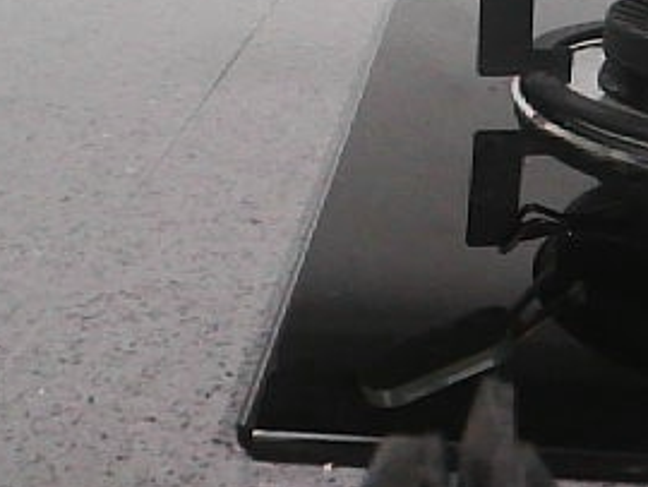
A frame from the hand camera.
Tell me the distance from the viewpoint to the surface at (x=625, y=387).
10.6 inches.
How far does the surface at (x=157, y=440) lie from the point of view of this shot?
10.3 inches.
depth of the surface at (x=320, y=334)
11.6 inches.
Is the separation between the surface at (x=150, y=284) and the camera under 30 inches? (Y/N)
Y.
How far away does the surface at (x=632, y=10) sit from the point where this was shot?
16.8 inches.
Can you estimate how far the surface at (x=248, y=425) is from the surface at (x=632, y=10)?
9.7 inches.
